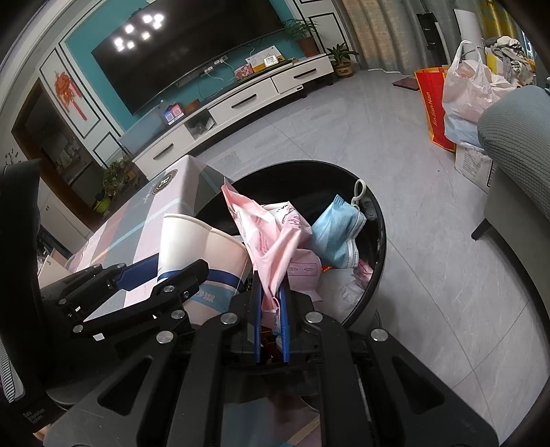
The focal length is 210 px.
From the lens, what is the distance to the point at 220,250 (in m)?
0.172

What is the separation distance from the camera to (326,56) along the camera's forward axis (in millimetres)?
1469

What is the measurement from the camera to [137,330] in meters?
0.070

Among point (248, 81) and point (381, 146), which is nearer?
point (381, 146)

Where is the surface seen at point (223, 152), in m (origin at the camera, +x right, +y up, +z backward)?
(-0.383, 0.565, -1.577)

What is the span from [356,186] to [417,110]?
1270 millimetres

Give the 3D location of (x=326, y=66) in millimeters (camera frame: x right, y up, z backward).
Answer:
(502, 1471, -1531)

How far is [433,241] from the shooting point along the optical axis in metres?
0.490

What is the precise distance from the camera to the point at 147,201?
0.428m

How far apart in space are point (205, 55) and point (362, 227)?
207.4cm

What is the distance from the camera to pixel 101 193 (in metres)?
2.616

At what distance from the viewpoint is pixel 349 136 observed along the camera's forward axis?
1004mm

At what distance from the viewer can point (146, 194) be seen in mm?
468

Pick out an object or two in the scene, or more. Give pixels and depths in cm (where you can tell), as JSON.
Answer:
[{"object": "bin", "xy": [375, 210], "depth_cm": 15.3}, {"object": "cups", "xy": [203, 248], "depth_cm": 16.5}, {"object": "blue face mask", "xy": [339, 234], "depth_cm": 19.8}, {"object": "crumpled pink plastic wrapper", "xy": [272, 241]}]

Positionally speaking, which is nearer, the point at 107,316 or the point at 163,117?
the point at 107,316

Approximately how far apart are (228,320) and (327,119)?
140.5cm

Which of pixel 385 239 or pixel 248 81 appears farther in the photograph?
pixel 248 81

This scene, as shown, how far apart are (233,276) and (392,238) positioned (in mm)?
562
